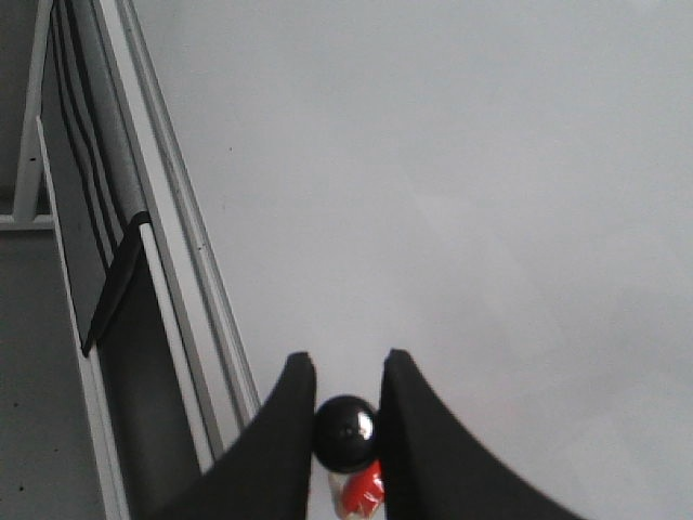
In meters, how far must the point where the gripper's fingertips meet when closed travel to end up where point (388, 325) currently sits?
0.120

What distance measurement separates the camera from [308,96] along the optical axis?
10.86 inches

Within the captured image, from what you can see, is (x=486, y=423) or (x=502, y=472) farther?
(x=486, y=423)

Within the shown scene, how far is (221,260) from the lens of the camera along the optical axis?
1.108 ft

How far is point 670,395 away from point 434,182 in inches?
4.29

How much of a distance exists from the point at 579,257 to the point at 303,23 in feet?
0.616

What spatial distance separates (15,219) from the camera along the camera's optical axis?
3.491 ft

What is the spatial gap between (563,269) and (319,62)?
162 mm

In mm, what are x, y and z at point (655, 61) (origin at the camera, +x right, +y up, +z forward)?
(87, 54, 153)

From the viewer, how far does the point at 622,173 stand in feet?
0.524

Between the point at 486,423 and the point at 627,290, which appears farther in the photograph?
the point at 486,423

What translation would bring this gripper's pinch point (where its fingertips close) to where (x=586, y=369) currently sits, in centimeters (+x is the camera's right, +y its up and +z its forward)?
(7.4, -0.6, 5.2)

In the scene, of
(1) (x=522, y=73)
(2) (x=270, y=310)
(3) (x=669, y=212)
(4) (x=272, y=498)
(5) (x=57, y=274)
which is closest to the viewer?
(4) (x=272, y=498)

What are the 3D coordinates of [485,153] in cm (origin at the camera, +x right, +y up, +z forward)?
(5.0, 3.5, 19.6)

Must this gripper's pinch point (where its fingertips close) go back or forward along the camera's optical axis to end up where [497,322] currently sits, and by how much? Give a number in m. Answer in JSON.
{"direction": "forward", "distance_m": 0.076}

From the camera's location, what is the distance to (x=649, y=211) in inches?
6.07

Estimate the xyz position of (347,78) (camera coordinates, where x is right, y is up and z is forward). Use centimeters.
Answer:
(-0.2, 8.1, 25.4)

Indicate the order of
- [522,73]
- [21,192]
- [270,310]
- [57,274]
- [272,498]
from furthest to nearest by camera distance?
[57,274] → [21,192] → [270,310] → [522,73] → [272,498]

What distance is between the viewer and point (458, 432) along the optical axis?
0.081 metres

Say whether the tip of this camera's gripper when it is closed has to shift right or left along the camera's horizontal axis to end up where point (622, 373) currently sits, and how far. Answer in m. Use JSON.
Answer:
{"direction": "right", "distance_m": 0.081}

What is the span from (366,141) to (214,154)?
0.138 meters

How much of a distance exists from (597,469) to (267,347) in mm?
185

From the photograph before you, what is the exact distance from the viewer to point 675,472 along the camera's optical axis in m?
0.149

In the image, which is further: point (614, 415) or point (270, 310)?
point (270, 310)

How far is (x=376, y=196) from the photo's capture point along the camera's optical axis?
239 millimetres

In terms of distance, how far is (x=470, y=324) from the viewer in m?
0.202

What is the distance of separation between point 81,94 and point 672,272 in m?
0.577
